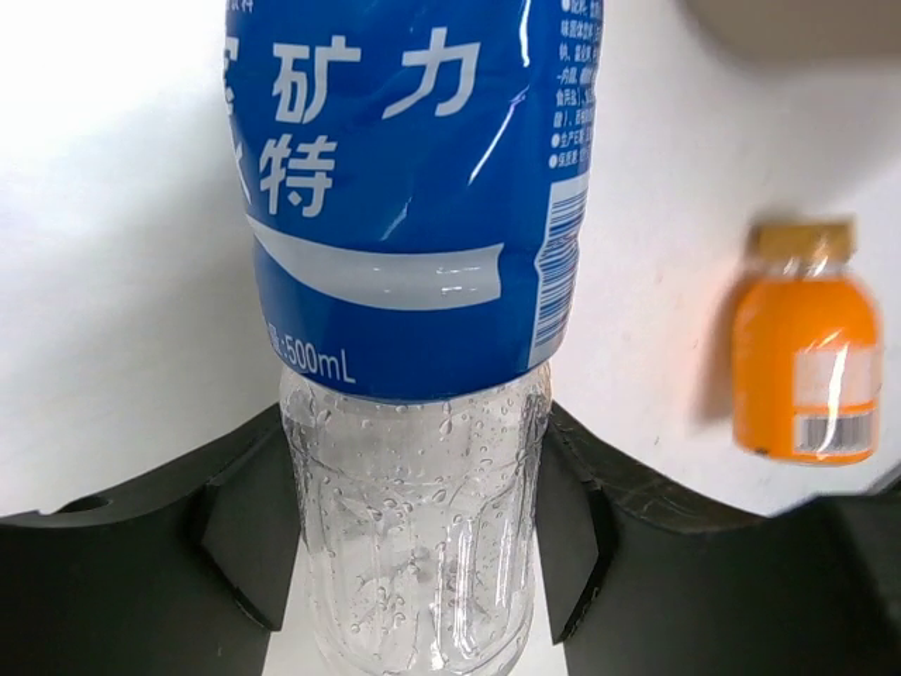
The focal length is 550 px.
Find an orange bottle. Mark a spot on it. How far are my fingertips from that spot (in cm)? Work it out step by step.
Where the fingertips would meet: at (419, 405), depth ~ 14.9 cm
Orange bottle: at (805, 337), depth ~ 25.8 cm
Forward = object depth - fingertip depth = 25.8 - 14.9 = 10.9 cm
Right of the fingertips ~ 17.8 cm
Down from the fingertips ~ -2.0 cm
Distance = sqrt(forward**2 + right**2 + down**2) = sqrt(10.9**2 + 17.8**2 + (-2.0)**2) = 21.0 cm
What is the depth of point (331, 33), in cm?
6.7
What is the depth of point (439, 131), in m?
0.069
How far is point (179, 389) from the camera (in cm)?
19.5
